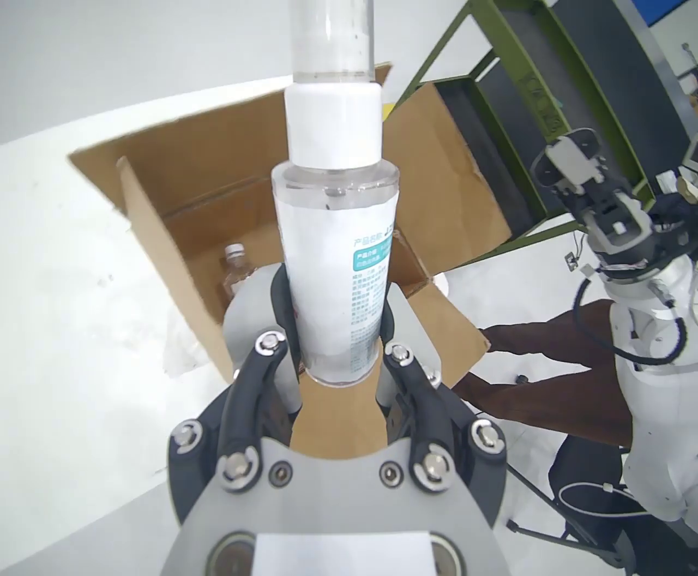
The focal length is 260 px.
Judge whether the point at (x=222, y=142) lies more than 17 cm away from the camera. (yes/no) yes
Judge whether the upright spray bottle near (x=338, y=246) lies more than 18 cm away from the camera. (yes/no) no
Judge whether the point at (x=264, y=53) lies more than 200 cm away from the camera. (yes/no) no
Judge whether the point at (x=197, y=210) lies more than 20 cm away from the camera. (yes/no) yes
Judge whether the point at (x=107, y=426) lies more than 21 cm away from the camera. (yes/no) yes
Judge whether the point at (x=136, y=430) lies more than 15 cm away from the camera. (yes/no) yes
